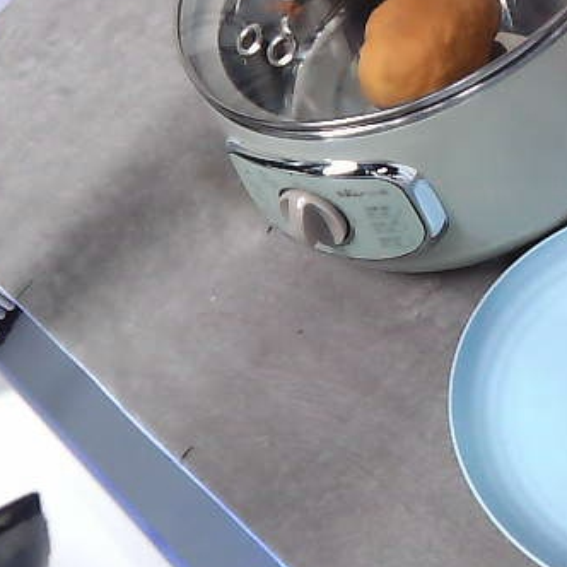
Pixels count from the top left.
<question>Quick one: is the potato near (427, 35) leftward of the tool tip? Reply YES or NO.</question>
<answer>NO</answer>
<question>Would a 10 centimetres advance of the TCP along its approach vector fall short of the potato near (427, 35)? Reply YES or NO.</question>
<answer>YES</answer>
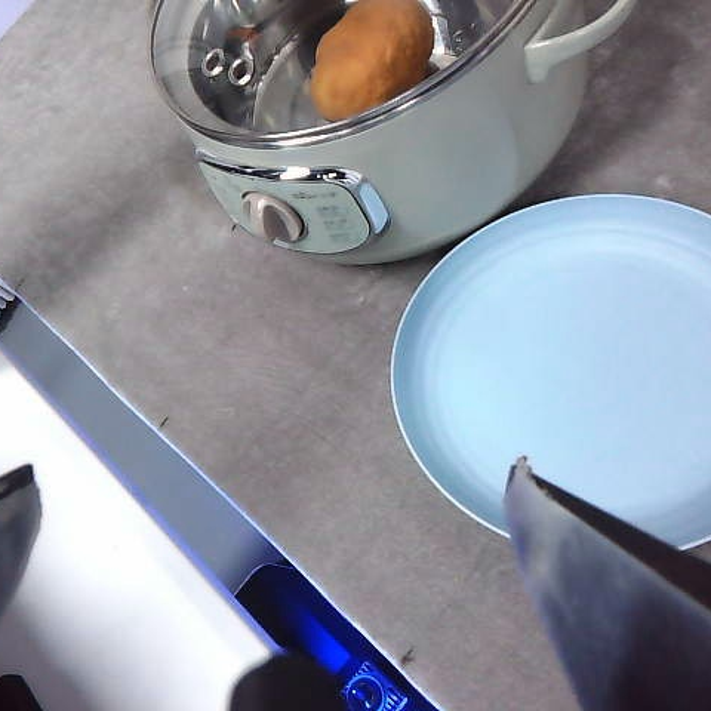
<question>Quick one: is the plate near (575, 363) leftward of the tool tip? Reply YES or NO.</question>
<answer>NO</answer>
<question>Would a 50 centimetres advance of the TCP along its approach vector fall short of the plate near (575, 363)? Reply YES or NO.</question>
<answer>NO</answer>
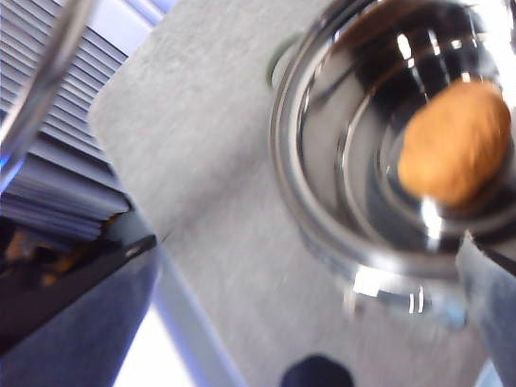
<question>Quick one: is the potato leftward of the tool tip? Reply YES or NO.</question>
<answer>NO</answer>
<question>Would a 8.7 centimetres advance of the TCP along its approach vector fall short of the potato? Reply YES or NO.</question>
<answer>YES</answer>
